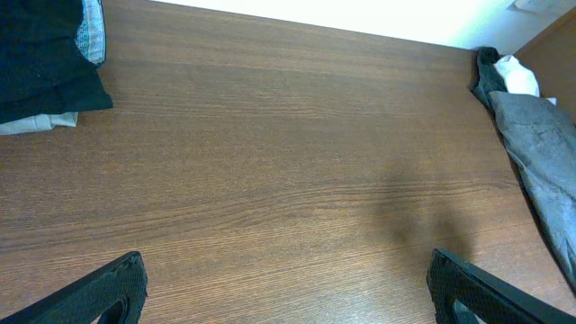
In camera coordinates, point x=22, y=98 has a depth of 30.9 cm.
The camera is separated from point x=312, y=227 by 40.2 cm.
Point x=358, y=223 lies at roughly 42.9 cm from the camera.
The camera's distance to point x=528, y=220 comes out to 56.3 cm.
